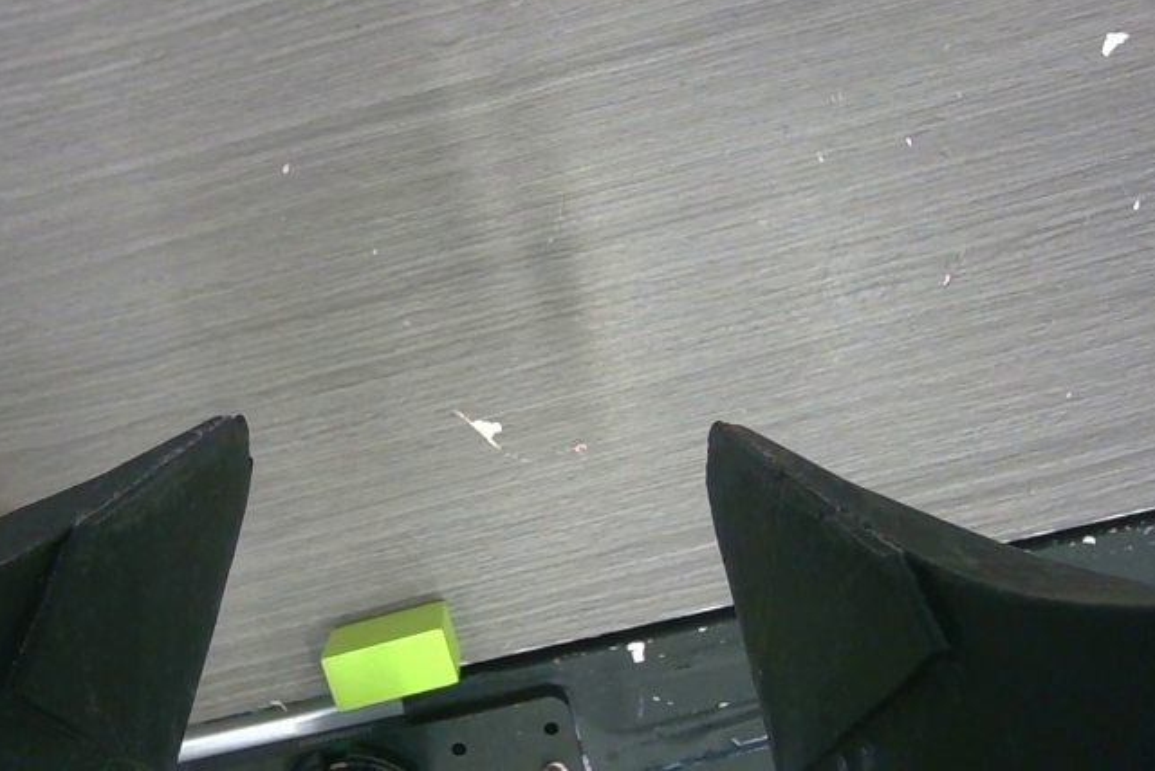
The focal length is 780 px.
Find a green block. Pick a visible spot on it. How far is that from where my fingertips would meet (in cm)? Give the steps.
Where the fingertips would meet: at (475, 436), depth ≈ 14.9 cm
Green block: at (390, 661), depth ≈ 30.5 cm
Forward = object depth - fingertip depth = 30.5 - 14.9 = 15.6 cm
Right of the fingertips ≈ -3.6 cm
Down from the fingertips ≈ 10.7 cm
Total distance = sqrt(forward^2 + right^2 + down^2) = sqrt(15.6^2 + (-3.6)^2 + 10.7^2) = 19.3 cm
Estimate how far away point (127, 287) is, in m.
0.303
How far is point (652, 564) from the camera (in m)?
0.325
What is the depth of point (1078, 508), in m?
0.323
